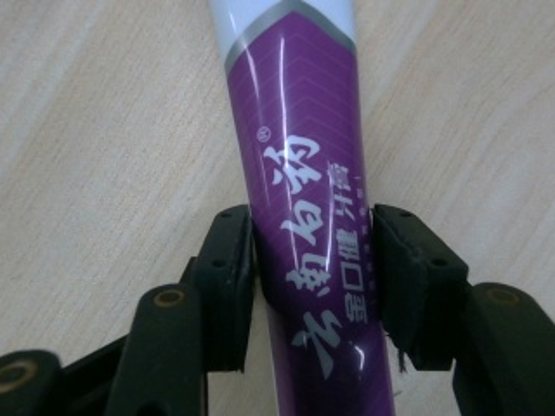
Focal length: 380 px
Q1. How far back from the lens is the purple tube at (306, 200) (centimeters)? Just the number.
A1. 7.7

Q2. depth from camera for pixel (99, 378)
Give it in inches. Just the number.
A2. 2.5

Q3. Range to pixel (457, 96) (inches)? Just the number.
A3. 4.4

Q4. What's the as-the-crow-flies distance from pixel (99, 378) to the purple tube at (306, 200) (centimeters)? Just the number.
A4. 4.9

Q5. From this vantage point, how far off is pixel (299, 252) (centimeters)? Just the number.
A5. 7.8

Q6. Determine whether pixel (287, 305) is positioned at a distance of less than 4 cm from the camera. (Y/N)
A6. N

